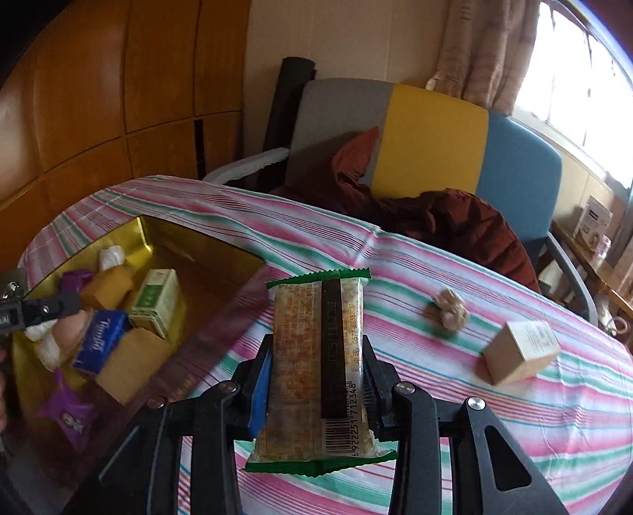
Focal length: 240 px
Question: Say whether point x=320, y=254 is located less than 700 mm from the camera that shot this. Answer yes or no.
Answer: yes

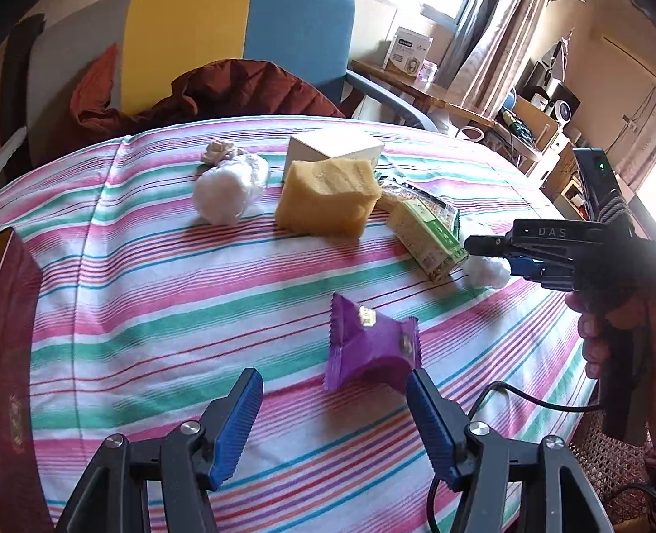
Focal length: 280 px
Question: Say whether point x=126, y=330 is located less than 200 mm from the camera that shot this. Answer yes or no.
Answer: yes

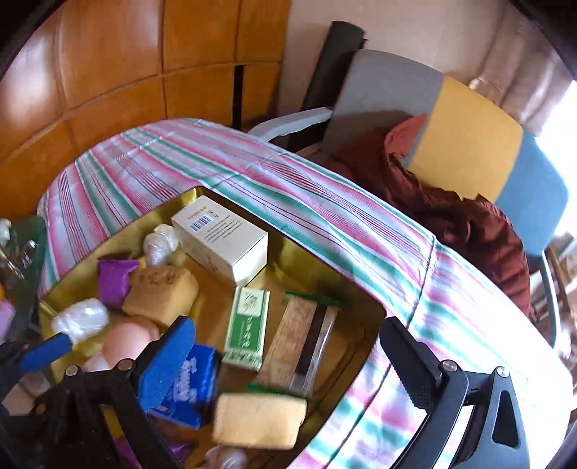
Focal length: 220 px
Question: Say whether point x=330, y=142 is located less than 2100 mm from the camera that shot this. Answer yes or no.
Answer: yes

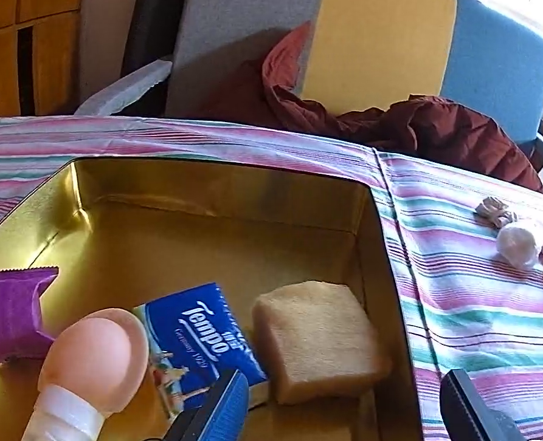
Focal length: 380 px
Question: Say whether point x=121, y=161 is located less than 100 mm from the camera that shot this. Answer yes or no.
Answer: no

